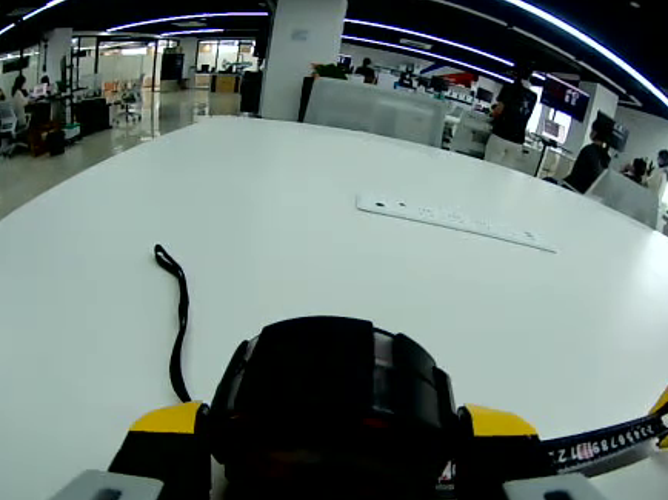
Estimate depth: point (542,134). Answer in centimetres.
292.4 centimetres.
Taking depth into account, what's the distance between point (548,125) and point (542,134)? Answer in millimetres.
146 millimetres.
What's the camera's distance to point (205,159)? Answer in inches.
19.3 inches.
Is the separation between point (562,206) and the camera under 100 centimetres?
Yes.
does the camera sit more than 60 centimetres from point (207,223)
No.
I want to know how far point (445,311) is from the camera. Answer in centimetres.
24.2 centimetres.
